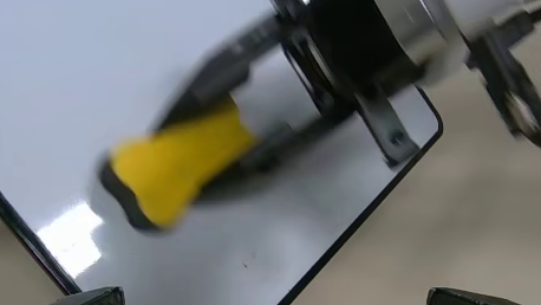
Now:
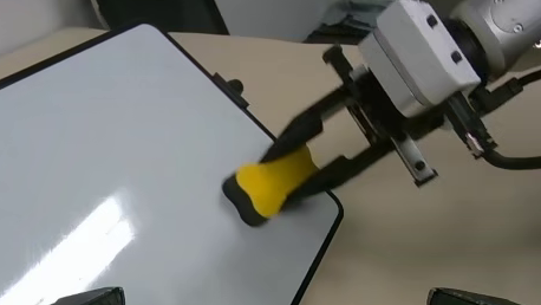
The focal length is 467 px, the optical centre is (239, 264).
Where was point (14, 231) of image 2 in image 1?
[154, 66]
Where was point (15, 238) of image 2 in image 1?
[155, 73]
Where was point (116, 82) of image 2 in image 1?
out of view
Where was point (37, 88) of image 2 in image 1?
out of view
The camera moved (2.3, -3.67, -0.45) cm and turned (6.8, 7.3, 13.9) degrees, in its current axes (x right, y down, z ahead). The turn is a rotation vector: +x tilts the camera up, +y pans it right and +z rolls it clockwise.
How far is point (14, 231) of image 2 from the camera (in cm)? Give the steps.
Match in image 1: (154, 66)
Lens distortion: small
Corrected for the turn = (154, 66) rotated by (-6.8, -7.3, -13.9) degrees = (57, 155)
Disparity in y = 155 - 231 = -76 px
Pixels from centre = 155 - 264 = -109 px
Depth = (focal length * move down - pixels from centre * move ahead) / disparity = (467 * (-3.67) - (-109) * (-0.45)) / (-76) = (-1713.89 - 49.05) / (-76) = -1762.94 / (-76) = 23.2 cm
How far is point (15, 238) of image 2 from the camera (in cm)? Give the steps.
Match in image 1: (155, 73)
Lens distortion: small
Corrected for the turn = (155, 73) rotated by (-6.8, -7.3, -13.9) degrees = (59, 161)
Disparity in y = 161 - 238 = -77 px
Pixels from centre = 161 - 264 = -103 px
Depth = (focal length * move down - pixels from centre * move ahead) / disparity = (467 * (-3.67) - (-103) * (-0.45)) / (-77) = (-1713.89 - 46.35) / (-77) = -1760.24 / (-77) = 22.9 cm
